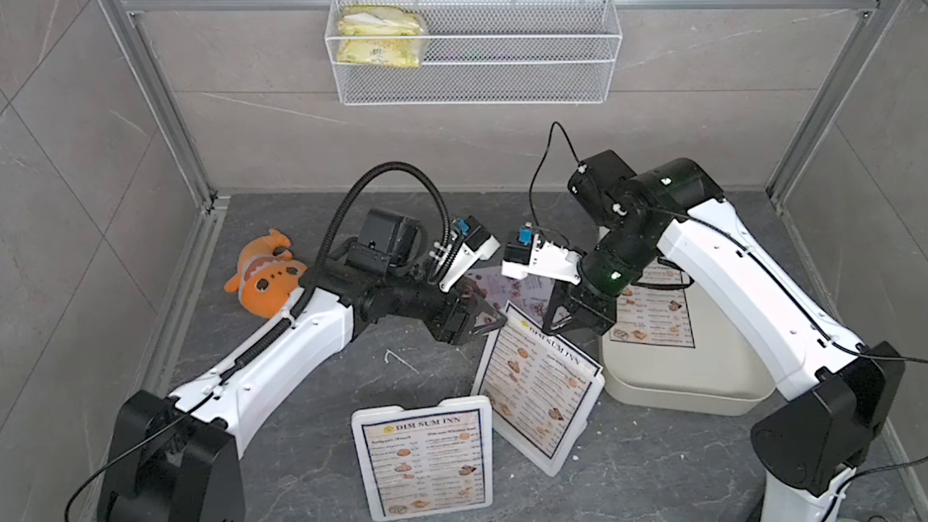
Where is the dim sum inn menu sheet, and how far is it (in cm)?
(434, 462), 76.9 cm
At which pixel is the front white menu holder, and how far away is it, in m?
(424, 461), 0.768 m
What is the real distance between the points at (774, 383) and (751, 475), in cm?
44.5
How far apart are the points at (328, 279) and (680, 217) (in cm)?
34.8
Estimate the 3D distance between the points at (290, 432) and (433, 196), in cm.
46.2
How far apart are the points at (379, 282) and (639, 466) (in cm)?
51.5
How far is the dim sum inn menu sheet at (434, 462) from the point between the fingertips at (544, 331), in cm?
21.9
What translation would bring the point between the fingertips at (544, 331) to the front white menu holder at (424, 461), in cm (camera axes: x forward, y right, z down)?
0.6, -15.3, 16.6
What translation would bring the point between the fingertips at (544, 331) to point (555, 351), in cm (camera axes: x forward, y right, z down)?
0.3, 1.4, 2.6
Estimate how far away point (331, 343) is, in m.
0.57
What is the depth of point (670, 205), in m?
0.56
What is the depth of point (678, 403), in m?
0.91
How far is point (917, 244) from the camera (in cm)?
92.3
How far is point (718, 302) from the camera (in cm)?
54.6
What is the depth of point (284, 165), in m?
1.23
